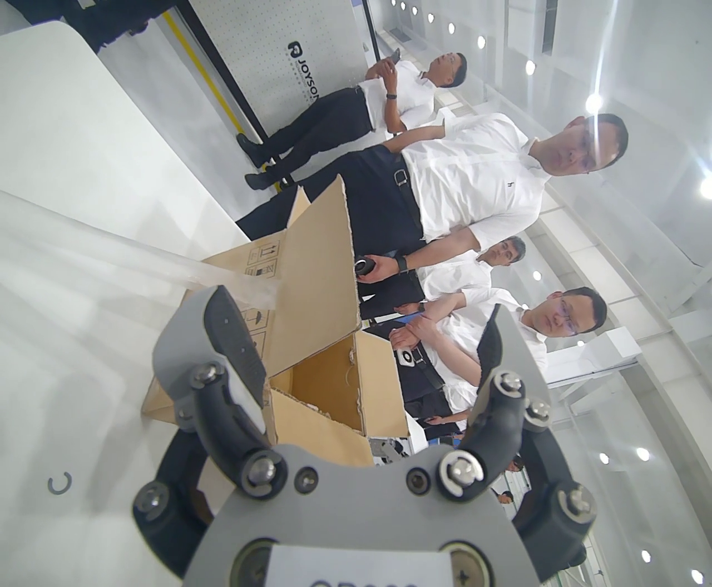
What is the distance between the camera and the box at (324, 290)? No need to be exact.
25 cm

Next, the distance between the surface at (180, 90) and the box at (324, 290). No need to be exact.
198 cm

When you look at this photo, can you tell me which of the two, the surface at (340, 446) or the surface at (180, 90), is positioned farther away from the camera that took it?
The surface at (180, 90)

